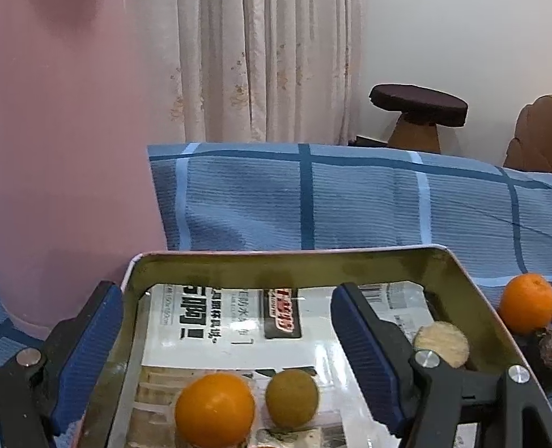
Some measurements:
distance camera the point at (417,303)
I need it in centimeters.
22.9cm

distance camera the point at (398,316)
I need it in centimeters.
22.0cm

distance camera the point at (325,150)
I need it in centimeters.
30.6cm

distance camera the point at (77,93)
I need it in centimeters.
13.5cm

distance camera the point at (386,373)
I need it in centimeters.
7.7cm

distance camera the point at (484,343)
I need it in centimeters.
16.5cm

